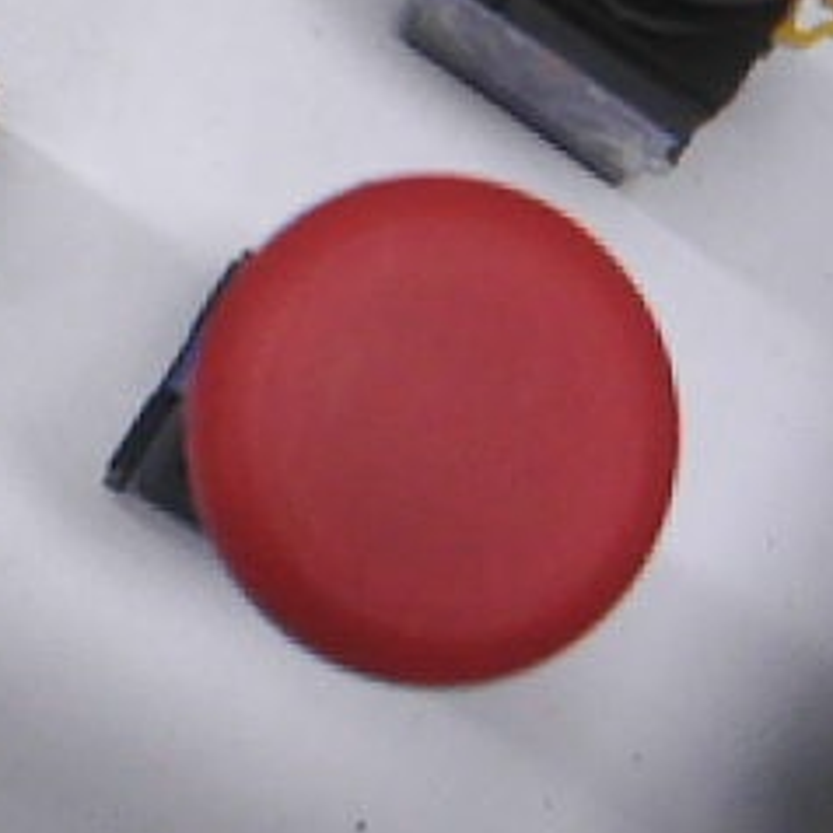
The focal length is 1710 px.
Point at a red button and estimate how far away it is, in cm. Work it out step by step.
Location: (435, 418)
Edge pixels: (258, 252), (609, 604)
Span in the image = √((609 − 258)² + (604 − 252)²) = 497 px
True span ≈ 3.8 cm
Depth = focal length × true span ÷ span in the image = 1710 × 3.8 ÷ 497 = 13.1 cm
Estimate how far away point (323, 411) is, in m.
0.126
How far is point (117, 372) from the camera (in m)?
0.197
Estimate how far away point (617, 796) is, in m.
0.205
